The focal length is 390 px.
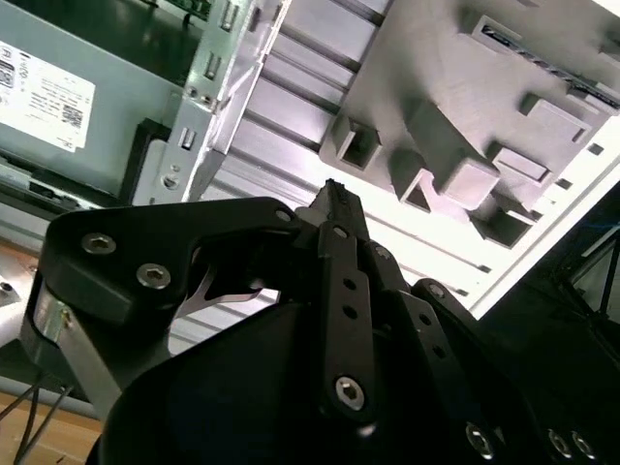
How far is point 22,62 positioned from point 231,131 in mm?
178

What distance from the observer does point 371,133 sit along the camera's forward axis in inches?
13.23

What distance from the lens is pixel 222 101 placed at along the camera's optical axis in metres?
0.183

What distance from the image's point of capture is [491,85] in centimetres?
32.2

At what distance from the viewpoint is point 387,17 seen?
300 millimetres

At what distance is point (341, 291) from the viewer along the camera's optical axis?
0.092 m

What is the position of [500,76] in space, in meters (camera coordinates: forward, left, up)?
(0.318, -0.160, 0.128)

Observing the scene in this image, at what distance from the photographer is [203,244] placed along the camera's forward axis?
9.3 centimetres

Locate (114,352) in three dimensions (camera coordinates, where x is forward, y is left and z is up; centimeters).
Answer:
(7.2, 3.6, -2.3)

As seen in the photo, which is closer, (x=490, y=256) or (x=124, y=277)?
(x=124, y=277)

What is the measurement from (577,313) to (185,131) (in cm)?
135.2

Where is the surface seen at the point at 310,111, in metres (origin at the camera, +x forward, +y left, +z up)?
(0.346, -0.001, 0.106)

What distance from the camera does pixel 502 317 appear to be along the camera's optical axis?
58.30 inches

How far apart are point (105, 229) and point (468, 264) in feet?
1.368

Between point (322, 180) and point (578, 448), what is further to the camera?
point (322, 180)

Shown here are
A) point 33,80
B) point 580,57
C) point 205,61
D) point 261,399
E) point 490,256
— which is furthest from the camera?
point 490,256

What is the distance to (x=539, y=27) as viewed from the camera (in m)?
0.299

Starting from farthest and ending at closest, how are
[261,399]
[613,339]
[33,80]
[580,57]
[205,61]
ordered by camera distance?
[613,339], [580,57], [33,80], [205,61], [261,399]

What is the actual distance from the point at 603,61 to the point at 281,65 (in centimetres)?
26.4

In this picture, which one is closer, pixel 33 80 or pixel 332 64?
pixel 33 80

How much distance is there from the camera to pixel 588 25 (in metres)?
0.297

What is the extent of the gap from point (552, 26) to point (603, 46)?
0.150ft

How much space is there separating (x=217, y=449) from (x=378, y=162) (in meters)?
0.331
